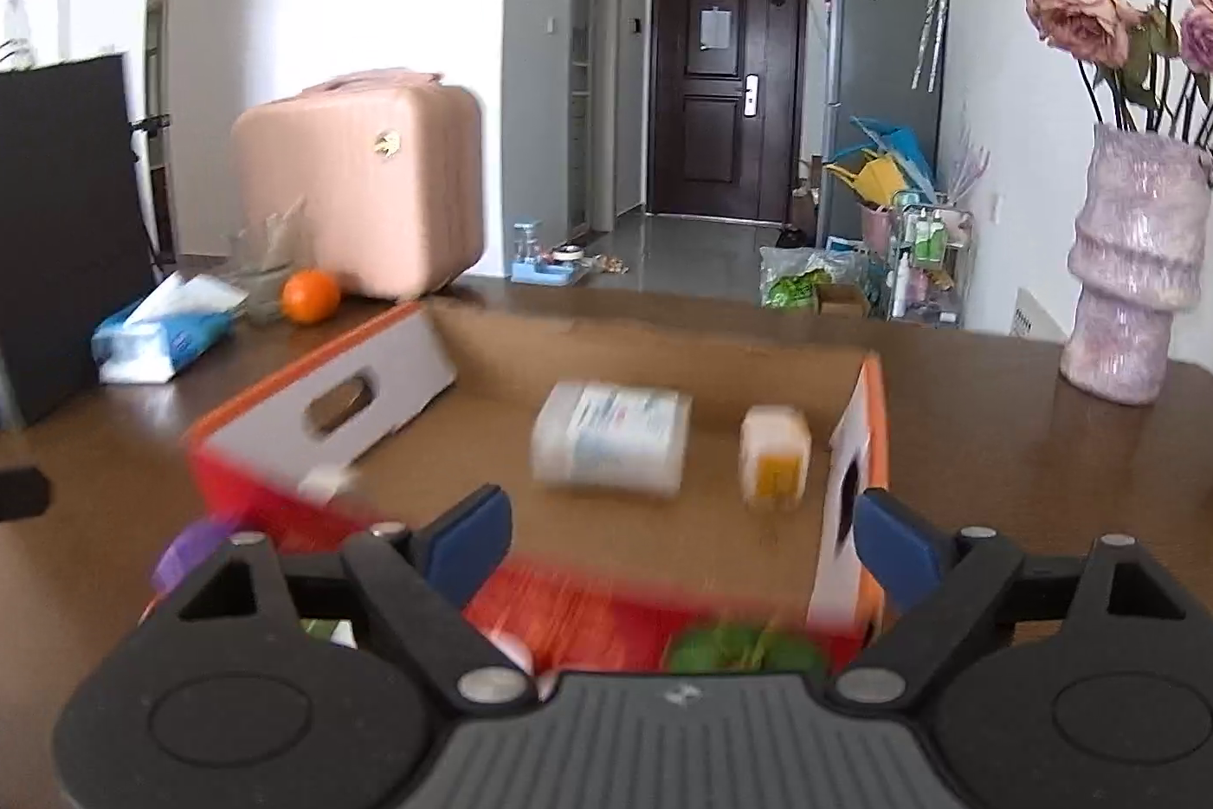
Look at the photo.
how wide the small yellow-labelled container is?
40 mm
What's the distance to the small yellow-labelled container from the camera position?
344 mm
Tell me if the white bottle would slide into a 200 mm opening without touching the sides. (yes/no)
yes
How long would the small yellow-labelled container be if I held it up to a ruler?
59 mm
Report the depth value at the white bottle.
347 mm
